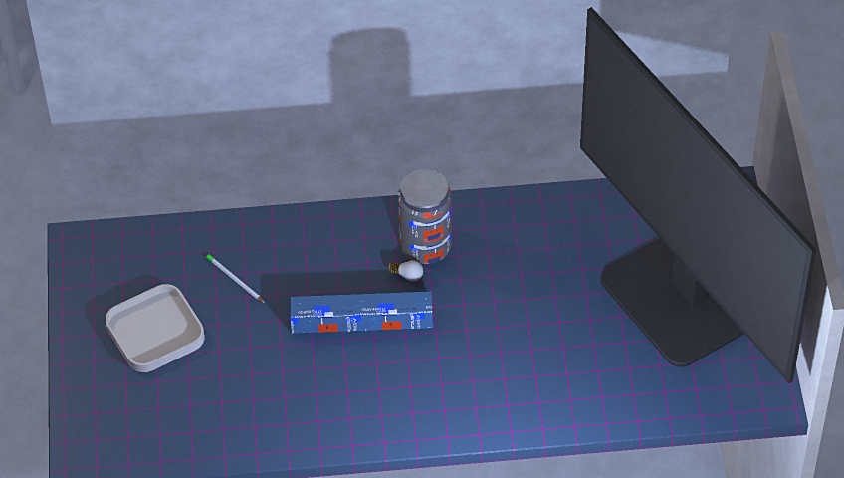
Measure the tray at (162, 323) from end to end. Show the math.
Physical size ≈ 13.0 cm
Edge pixels: (117, 345), (192, 310)
Size in pixels = √((192 - 117)² + (345 - 310)²) = 83 px
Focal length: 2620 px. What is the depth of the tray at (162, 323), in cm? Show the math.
Distance from the camera = focal length × physical size / size in pixels = 2620 × 13.0 / 83 = 410.4 cm
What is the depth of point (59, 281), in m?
4.159
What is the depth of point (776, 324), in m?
3.838
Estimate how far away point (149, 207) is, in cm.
475.6
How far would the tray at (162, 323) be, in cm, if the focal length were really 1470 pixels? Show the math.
Distance from the camera = focal length × physical size / size in pixels = 1470 × 13.0 / 83 = 230.2 cm
